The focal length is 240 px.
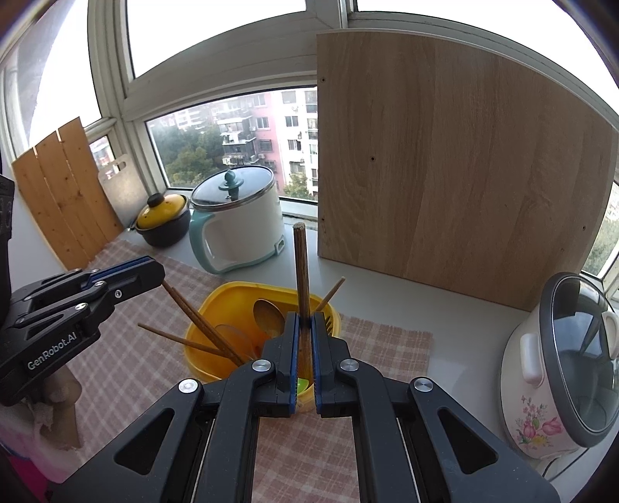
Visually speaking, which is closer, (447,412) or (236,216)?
(447,412)

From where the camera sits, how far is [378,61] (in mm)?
233

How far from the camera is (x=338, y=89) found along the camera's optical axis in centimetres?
28.2

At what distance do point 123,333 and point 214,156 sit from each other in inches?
20.31

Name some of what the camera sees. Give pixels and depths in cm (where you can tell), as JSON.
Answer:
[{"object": "dark wooden chopstick", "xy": [301, 271]}, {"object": "bin", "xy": [217, 302], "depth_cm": 25.0}, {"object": "wooden spoon", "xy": [269, 313], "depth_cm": 23.7}, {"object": "flowered rice cooker", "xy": [561, 368]}]

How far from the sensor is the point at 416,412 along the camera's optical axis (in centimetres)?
5.7

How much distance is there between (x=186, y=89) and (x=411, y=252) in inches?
23.21

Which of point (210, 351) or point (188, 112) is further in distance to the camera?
point (188, 112)

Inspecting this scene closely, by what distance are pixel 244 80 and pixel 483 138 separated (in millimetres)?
415

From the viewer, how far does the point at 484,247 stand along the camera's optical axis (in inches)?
12.16

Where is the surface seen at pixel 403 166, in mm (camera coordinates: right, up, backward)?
(143, 133, -310)

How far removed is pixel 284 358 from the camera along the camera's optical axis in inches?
3.29

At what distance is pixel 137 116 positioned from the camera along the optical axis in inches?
19.59

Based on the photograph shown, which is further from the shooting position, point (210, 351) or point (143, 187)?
point (143, 187)

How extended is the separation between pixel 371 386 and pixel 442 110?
336mm

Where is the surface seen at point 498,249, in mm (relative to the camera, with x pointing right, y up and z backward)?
(318, 13, -296)

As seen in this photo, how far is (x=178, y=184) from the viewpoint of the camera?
2.449 ft

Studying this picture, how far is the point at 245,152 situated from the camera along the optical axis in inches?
21.98
